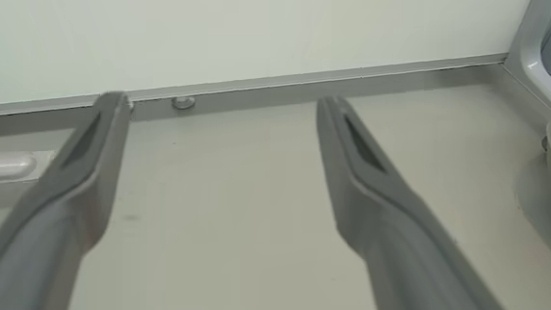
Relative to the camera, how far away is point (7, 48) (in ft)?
1.863

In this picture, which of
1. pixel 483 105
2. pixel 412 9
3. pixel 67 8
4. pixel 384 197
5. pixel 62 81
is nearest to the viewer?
pixel 384 197

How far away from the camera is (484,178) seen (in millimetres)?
738

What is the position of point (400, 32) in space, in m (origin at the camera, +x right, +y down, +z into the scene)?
(0.192, -0.190, 0.737)

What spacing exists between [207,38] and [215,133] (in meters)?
0.167

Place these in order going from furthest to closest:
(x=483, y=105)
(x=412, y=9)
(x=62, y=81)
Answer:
(x=483, y=105)
(x=412, y=9)
(x=62, y=81)

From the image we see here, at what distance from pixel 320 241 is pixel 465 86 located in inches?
17.51

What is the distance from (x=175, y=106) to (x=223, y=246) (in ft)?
0.910

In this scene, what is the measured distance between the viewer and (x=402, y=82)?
0.878 meters

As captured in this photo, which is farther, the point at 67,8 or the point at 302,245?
the point at 302,245

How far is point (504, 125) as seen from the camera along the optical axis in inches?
32.27

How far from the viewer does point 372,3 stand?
681 mm

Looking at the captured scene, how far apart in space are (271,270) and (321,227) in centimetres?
9.3

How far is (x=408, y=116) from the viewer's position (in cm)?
81.6

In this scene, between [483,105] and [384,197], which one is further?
[483,105]

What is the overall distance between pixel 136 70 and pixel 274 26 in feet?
0.685

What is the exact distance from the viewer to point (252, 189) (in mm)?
680

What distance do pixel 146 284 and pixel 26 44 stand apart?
13.53 inches

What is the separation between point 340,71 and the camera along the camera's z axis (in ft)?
2.497

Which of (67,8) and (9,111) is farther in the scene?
(9,111)

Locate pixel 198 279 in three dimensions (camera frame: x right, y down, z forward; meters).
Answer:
(-0.091, 0.147, 0.579)

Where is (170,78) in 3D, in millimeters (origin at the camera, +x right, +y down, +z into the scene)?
(-154, -113, 679)

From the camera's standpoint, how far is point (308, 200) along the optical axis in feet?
2.219
